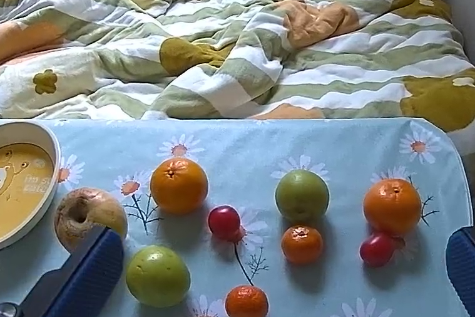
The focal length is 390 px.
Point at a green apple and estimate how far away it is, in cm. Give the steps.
Position in the image: (300, 196)
Edge pixels: (294, 170), (310, 221)
Size in pixels = sqrt((310 - 294)^2 + (221 - 170)^2) = 53 px
True size: about 5.0 cm
Distance = focal length * true size / size in pixels = 390 * 5.0 / 53 = 36.8 cm
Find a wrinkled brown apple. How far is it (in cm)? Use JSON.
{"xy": [87, 207], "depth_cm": 30.9}
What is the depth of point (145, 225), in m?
0.37
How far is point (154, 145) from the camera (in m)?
0.45
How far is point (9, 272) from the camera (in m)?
0.31
